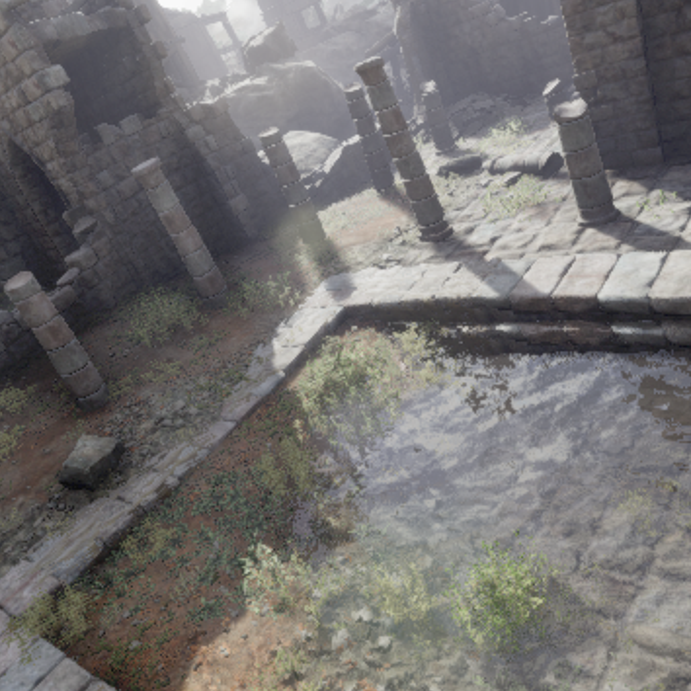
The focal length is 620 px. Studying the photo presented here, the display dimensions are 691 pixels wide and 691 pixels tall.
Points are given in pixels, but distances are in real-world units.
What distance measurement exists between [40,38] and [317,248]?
7301 millimetres

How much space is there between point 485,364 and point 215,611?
503 centimetres

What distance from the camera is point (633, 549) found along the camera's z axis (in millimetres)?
5930

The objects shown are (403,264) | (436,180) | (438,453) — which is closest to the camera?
(438,453)

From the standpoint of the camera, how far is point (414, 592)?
6.31m

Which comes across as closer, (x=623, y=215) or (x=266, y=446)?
(x=266, y=446)

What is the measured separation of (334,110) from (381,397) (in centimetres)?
2252

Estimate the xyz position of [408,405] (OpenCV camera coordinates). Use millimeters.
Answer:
(929, 860, 9314)

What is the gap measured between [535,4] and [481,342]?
76.1 feet

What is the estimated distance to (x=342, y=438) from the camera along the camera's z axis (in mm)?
9163

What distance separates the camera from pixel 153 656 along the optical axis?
6.73m

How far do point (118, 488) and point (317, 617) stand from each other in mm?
4248

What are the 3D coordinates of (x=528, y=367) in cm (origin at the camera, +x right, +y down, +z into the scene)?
(257, 30, 892)

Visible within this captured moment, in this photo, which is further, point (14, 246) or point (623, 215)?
point (14, 246)

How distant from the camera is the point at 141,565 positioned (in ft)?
26.5

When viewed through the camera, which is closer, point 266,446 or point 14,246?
point 266,446

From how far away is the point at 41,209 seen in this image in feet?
52.2

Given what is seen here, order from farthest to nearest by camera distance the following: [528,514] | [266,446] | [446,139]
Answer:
1. [446,139]
2. [266,446]
3. [528,514]

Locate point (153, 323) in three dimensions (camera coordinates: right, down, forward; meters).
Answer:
(-4.11, -0.50, 13.23)

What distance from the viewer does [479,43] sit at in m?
23.0

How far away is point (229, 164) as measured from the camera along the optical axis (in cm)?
1690

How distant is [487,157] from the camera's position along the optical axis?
18.0m

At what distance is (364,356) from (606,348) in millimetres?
3589
